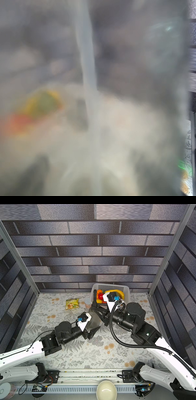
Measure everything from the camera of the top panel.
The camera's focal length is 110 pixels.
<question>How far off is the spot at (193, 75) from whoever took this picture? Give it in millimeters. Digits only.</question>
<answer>510</answer>
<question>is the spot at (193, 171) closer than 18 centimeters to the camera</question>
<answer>No.</answer>
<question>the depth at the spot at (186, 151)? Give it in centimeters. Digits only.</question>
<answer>41.1</answer>
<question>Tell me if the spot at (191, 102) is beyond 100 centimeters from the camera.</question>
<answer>No.</answer>
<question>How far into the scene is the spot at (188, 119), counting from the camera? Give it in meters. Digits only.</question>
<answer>0.534</answer>
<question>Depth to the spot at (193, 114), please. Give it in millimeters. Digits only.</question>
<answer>561</answer>
